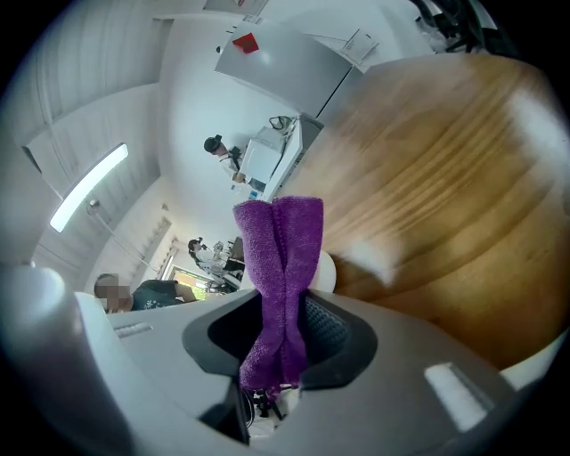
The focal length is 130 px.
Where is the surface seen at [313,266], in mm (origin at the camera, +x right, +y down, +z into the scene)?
(22, 30, 94)

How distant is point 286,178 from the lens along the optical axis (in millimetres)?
707

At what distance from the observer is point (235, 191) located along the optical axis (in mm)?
795

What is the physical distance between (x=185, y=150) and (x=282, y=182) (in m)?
2.123

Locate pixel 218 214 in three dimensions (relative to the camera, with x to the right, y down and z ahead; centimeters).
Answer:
(-143.3, -24.7, 275.6)

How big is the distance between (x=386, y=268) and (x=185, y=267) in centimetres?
530.7

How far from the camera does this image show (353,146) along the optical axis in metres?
0.222

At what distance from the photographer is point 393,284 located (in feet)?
0.307

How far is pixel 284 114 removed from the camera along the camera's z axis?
129.7 cm

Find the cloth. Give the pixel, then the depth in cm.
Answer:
(281, 246), 9.5 cm

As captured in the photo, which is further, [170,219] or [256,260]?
[170,219]

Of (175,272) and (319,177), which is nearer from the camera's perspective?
(319,177)

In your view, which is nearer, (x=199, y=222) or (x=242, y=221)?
(x=242, y=221)

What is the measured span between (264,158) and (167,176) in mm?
2534

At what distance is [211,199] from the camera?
2474mm

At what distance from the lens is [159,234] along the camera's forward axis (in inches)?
118.75

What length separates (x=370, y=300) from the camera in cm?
10.7

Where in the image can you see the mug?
(325,272)

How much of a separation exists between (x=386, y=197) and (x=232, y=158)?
1.768 meters
